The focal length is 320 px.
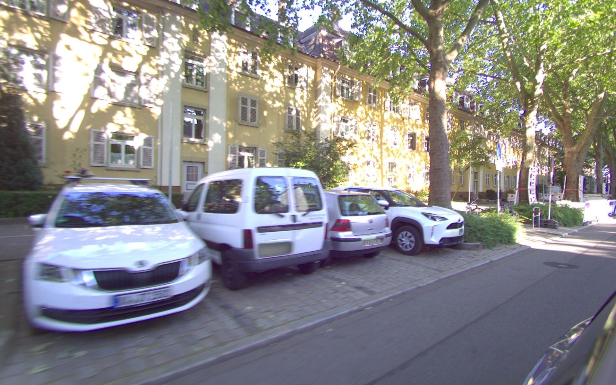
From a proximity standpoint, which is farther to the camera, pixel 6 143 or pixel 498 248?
pixel 6 143

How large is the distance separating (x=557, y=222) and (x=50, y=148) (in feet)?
70.1

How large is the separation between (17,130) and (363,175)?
20651mm

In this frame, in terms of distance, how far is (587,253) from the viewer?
7845 mm

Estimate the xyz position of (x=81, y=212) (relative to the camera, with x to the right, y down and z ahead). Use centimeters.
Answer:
(-335, 35, 479)

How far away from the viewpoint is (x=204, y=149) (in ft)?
57.1

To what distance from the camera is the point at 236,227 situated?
15.1 ft

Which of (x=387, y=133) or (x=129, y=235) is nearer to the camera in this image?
(x=129, y=235)

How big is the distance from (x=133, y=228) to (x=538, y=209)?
14.9 m

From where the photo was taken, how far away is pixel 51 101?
1327 cm

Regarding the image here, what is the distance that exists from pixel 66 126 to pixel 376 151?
20765 millimetres

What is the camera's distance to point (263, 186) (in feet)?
14.8

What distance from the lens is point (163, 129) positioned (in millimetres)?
15991

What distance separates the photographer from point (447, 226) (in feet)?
23.3

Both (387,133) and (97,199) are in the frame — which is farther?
(387,133)

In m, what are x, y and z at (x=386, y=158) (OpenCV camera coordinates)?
(7.12, -2.54, 27.38)

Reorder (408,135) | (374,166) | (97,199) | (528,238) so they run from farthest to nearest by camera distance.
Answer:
(408,135), (374,166), (528,238), (97,199)

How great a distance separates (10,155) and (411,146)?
28.0 metres

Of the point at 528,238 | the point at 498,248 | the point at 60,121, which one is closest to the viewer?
the point at 498,248

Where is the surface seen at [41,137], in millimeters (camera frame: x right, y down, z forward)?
(-10767, -2031, 13058)

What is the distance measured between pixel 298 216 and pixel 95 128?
44.2 feet

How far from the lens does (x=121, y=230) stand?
143 inches

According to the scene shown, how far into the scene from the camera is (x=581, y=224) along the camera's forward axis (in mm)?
14299
